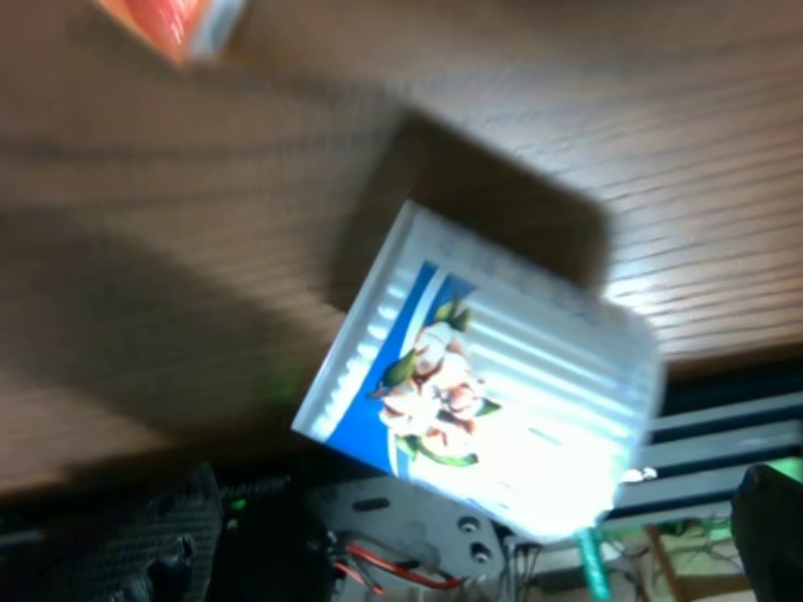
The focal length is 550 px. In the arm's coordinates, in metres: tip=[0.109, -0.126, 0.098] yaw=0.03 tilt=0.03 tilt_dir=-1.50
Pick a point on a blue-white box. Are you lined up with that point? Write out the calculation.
Blue-white box: at (484, 402)
Spot straight below the gripper: (467, 350)
Gap right in the picture ≈ 0.005 m
Gap up in the picture ≈ -0.013 m
Picture right, in the arm's axes = (cos(yaw), sin(yaw)) = (cos(0.03), sin(0.03)) = (1.000, 0.030)
Picture up, in the arm's axes = (-sin(yaw), cos(yaw)) = (-0.030, 1.000)
Move = gap right × picture right + gap up × picture up = 0.005 × (1.000, 0.030) + (-0.013) × (-0.030, 1.000) = (0.005, -0.013) m
Target = tip + move = (0.109, -0.126) + (0.005, -0.013) = (0.114, -0.139) m
Distance to move = √(0.005² + (-0.013)²) = 0.014 m
Lined up (within 0.02 m)? 0.014 < 0.02, so yes
